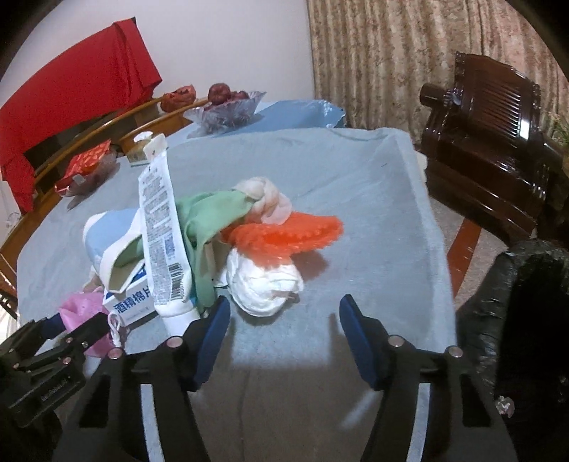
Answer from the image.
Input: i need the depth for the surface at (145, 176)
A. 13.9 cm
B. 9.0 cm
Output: A
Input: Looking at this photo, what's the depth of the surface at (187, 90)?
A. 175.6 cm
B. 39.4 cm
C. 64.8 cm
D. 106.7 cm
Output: D
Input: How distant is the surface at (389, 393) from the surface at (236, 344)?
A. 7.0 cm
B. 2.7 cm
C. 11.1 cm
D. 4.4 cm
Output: C
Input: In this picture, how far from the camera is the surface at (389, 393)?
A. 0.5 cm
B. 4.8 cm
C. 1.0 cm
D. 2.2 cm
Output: B
